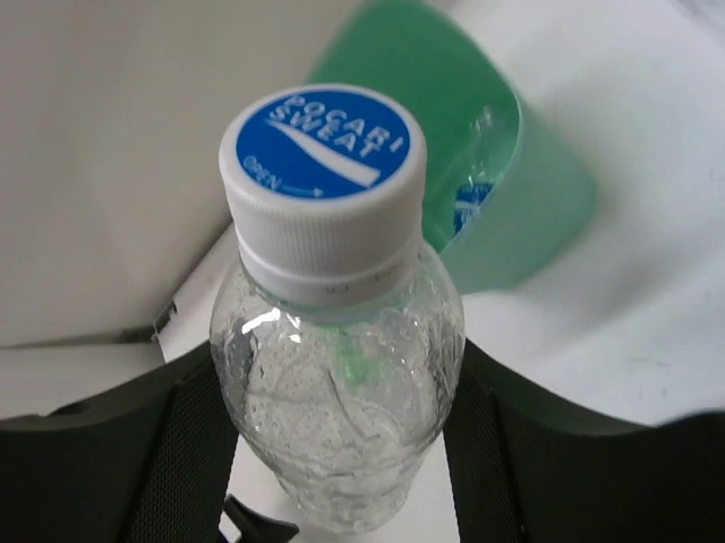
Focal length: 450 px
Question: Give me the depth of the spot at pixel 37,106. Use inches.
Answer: Looks like 21 in.

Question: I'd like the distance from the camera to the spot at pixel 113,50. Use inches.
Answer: Somewhere near 20 in.

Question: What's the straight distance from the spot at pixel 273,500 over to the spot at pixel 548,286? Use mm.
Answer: 624 mm

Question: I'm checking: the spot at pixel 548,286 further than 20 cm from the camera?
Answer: yes

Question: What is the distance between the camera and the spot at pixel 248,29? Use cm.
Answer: Close to 56 cm.

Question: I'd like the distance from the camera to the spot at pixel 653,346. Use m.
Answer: Close to 0.44 m.

